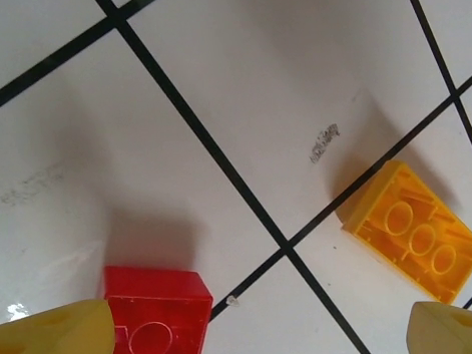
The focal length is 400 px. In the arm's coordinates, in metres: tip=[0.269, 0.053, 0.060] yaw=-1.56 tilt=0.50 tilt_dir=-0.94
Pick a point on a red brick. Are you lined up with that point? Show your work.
Red brick: pixel (157, 339)
Going straight down, the gripper lands at: (199, 248)
Error right in the picture ≈ -0.019 m
Error up in the picture ≈ -0.019 m
Picture right, in the arm's axes = (cos(yaw), sin(yaw)) = (cos(-1.56), sin(-1.56)) = (0.011, -1.000)
Picture up, in the arm's axes = (-sin(yaw), cos(yaw)) = (1.000, 0.011)
Move = error right × picture right + error up × picture up = -0.019 × (0.011, -1.000) + (-0.019) × (1.000, 0.011) = (-0.019, 0.019) m
Target = tip + move = (0.269, 0.053) + (-0.019, 0.019) = (0.250, 0.072) m
Distance to move = √((-0.019)² + 0.019²) = 0.027 m
Lined up (within 0.02 m)? 0.027 ≥ 0.02, so no
